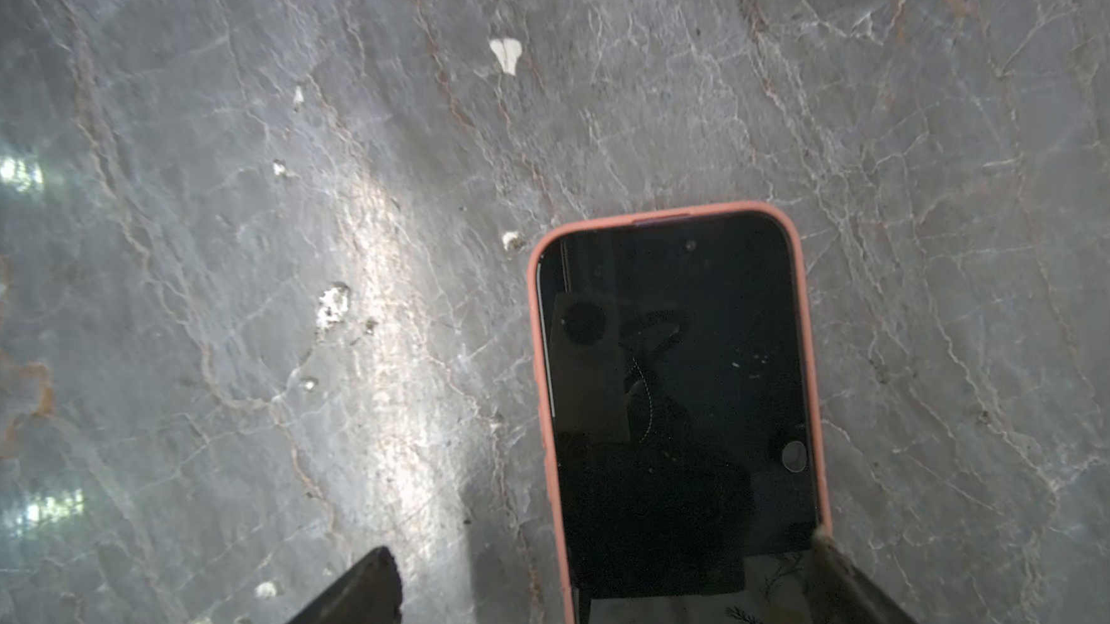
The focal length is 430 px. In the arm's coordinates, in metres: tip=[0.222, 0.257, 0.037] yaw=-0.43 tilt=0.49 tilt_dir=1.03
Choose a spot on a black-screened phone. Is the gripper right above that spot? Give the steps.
Black-screened phone: at (678, 393)
Where the gripper would land: (588, 524)
Offset right in the image ≈ 0.024 m
Offset up in the image ≈ 0.034 m
Image right, in the arm's axes = (cos(yaw), sin(yaw)) = (cos(-0.43), sin(-0.43)) = (0.909, -0.417)
Image up, in the arm's axes = (-sin(yaw), cos(yaw)) = (0.417, 0.909)
Move = offset right * image right + offset up * image up = 0.024 * (0.909, -0.417) + 0.034 * (0.417, 0.909) = (0.036, 0.021) m
Target = tip + move = (0.222, 0.257) + (0.036, 0.021) = (0.258, 0.278) m
Length of the move = sqrt(0.036^2 + 0.021^2) = 0.042 m
Lined up (within 0.02 m)? 0.042 >= 0.02, so no
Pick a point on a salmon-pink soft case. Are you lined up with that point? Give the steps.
Salmon-pink soft case: at (544, 425)
Where the gripper would land: (588, 524)
Offset right in the image ≈ -0.012 m
Offset up in the image ≈ 0.026 m
Image right, in the arm's axes = (cos(yaw), sin(yaw)) = (cos(-0.43), sin(-0.43)) = (0.909, -0.417)
Image up, in the arm's axes = (-sin(yaw), cos(yaw)) = (0.417, 0.909)
Move = offset right * image right + offset up * image up = -0.012 * (0.909, -0.417) + 0.026 * (0.417, 0.909) = (0.000, 0.029) m
Target = tip + move = (0.222, 0.257) + (0.000, 0.029) = (0.222, 0.286) m
Length of the move = sqrt(0.000^2 + 0.029^2) = 0.029 m
Lined up (within 0.02 m)? 0.029 >= 0.02, so no
